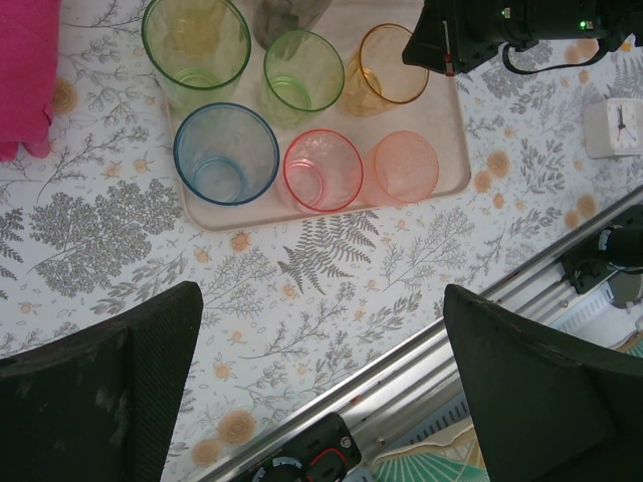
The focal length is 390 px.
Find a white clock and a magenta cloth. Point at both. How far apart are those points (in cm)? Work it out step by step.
White clock: pixel (613, 121), depth ≈ 60.5 cm
Magenta cloth: pixel (30, 22), depth ≈ 35.0 cm
Difference in the image plane ≈ 71.7 cm
Depth difference = 60.5 − 35.0 = 25.5 cm
Total distance = √(difference in the image plane² + depth difference²) = √(71.7² + 25.5²) = 76.1 cm
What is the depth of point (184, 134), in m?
0.31
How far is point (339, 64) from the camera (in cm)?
39.9
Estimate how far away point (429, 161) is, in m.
0.42
